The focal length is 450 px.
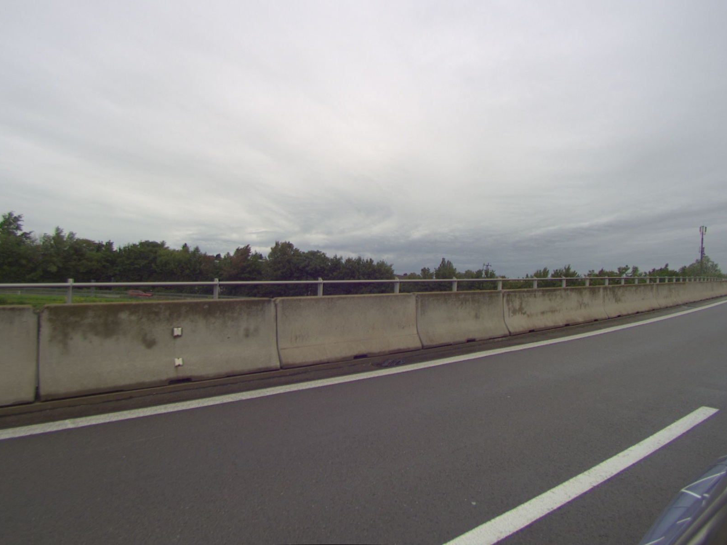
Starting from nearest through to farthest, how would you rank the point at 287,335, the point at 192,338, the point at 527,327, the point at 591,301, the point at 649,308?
the point at 192,338 → the point at 287,335 → the point at 527,327 → the point at 591,301 → the point at 649,308

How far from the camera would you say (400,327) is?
327 inches

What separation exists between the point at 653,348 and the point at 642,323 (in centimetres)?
524

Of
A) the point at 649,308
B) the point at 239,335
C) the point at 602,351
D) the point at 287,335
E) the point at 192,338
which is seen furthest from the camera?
the point at 649,308

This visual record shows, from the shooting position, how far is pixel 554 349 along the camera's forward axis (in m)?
9.02

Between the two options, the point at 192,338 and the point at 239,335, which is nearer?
the point at 192,338

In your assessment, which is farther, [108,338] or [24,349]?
[108,338]

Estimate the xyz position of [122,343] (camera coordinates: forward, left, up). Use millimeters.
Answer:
(5354, 2959, -829)

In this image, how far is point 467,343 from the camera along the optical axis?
9387mm

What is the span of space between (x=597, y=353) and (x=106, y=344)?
806 cm

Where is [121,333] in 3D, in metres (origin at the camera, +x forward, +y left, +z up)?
(5.36, 2.97, -0.72)

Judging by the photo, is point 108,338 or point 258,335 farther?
point 258,335

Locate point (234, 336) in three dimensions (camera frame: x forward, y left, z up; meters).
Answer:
(6.25, 1.82, -0.86)

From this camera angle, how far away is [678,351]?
29.5ft

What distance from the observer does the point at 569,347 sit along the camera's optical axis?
9.19m

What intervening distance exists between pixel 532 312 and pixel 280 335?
23.7 ft

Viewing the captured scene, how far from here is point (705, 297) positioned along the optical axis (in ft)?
83.4

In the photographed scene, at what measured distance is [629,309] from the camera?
15.9 metres

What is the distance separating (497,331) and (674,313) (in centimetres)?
1058

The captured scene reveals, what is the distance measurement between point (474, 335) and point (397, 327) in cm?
215

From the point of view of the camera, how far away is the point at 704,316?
52.8 feet

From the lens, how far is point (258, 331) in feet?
21.4

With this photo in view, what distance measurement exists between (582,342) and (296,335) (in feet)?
21.5
